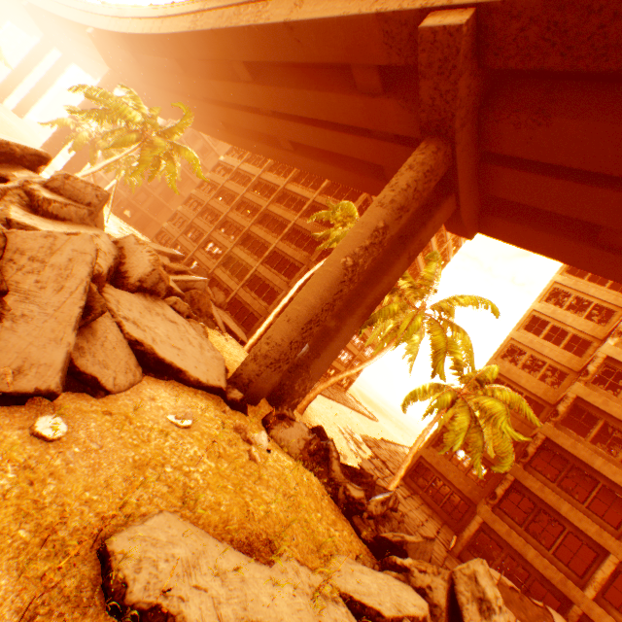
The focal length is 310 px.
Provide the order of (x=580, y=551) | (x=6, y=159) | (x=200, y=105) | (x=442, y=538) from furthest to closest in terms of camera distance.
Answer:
(x=200, y=105)
(x=580, y=551)
(x=442, y=538)
(x=6, y=159)

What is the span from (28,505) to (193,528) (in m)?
2.26

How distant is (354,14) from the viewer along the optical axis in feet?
41.5

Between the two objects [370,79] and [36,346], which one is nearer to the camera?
[36,346]

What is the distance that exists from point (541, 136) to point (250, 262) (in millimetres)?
24867

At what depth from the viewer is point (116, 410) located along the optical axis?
259 inches

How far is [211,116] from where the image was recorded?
33.3 meters

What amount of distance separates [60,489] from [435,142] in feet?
50.3

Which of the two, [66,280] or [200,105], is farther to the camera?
[200,105]

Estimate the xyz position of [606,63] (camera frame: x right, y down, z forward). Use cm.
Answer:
(828, -692, 870)

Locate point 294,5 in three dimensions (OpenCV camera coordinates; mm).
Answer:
(-790, -15049, 15312)

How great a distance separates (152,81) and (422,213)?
39.7 meters

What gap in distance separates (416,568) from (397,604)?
1644 millimetres

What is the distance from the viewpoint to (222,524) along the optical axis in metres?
5.38

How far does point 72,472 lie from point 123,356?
358cm

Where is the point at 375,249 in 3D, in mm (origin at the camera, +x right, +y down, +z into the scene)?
(2702, -2580, 13000)

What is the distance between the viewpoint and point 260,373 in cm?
1219

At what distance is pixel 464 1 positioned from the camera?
984 centimetres

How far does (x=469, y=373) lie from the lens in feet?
44.4

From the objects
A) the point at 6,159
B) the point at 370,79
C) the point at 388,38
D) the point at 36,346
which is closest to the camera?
the point at 36,346

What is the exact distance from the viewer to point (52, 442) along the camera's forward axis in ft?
16.2

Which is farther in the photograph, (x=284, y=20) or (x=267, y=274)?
(x=267, y=274)

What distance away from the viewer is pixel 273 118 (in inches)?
962
